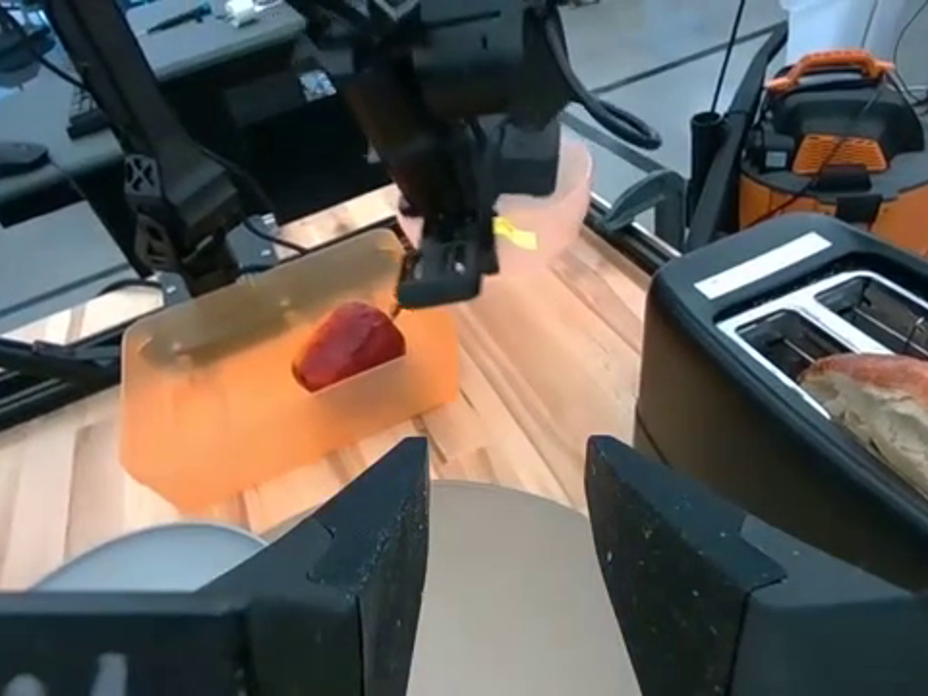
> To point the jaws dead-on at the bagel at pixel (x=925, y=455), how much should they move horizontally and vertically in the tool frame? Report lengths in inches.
right 6.0 inches, down 2.1 inches
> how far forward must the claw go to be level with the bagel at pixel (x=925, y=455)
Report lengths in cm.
~9.4 centimetres
